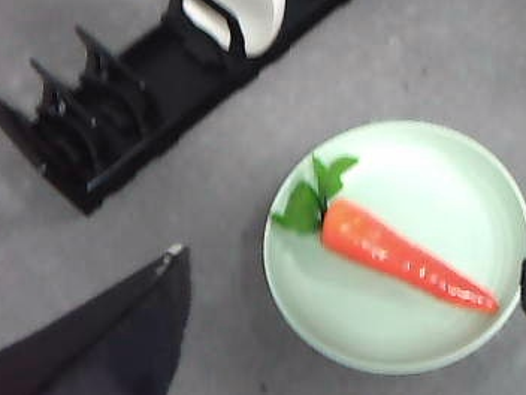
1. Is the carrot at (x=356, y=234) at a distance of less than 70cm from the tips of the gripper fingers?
Yes
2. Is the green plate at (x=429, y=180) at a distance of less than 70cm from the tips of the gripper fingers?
Yes
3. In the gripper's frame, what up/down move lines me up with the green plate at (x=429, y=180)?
Down by 16.2cm
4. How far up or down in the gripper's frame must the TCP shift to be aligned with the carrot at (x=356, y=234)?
Down by 17.9cm
